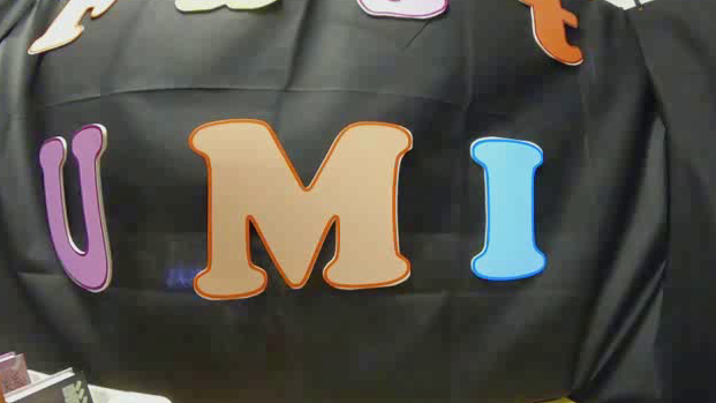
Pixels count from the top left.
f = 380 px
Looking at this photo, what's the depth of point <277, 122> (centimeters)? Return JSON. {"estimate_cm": 57.0}
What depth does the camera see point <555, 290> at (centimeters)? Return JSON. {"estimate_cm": 66.0}
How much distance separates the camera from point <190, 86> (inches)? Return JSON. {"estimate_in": 21.6}
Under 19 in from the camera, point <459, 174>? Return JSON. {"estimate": false}
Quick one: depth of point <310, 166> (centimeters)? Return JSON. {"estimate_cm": 58.0}
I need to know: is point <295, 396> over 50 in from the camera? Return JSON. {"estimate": false}
